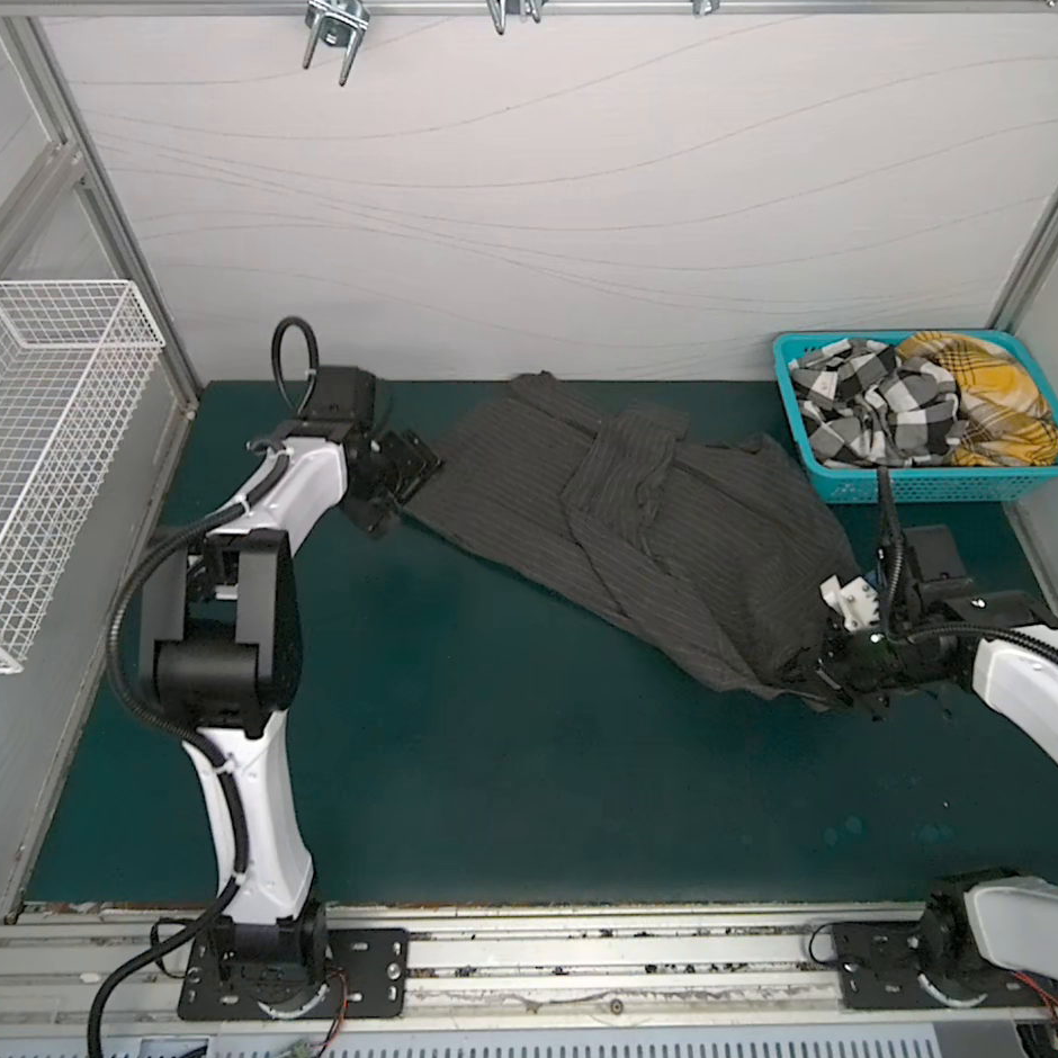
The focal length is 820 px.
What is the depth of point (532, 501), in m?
1.104
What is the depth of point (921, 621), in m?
0.646
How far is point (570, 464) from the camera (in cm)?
113.9
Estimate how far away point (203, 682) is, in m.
0.544
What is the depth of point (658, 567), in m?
1.016
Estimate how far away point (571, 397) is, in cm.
122.8
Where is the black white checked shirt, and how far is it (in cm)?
(864, 403), 111.9 cm
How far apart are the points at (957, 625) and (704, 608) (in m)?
0.377
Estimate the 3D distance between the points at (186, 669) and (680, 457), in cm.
72.5
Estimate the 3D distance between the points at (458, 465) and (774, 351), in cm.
47.1
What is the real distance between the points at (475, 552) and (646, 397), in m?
0.374
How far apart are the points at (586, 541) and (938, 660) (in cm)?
49.4
